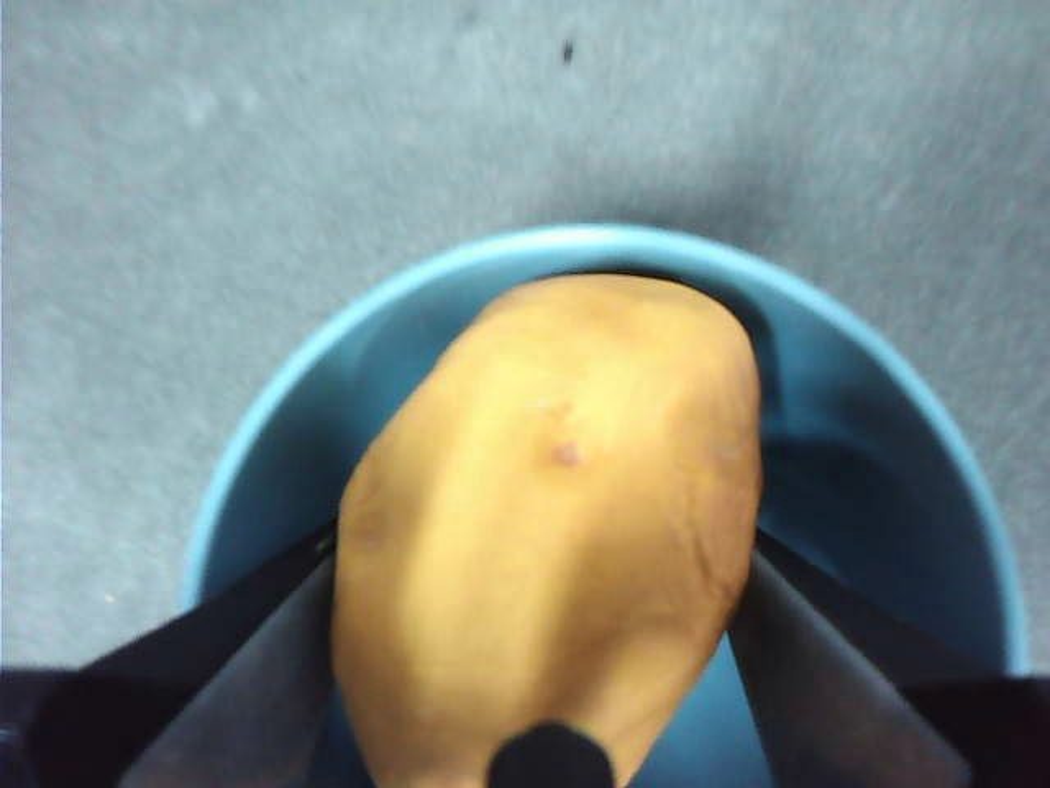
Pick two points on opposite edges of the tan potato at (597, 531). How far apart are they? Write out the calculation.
Physical size ≈ 5.6 cm
Opposite edges: (340, 531), (753, 531)
Size in the image = 753 - 340 = 413 px
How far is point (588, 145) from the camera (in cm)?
17.1
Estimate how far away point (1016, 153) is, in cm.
16.4
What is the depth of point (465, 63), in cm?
17.4
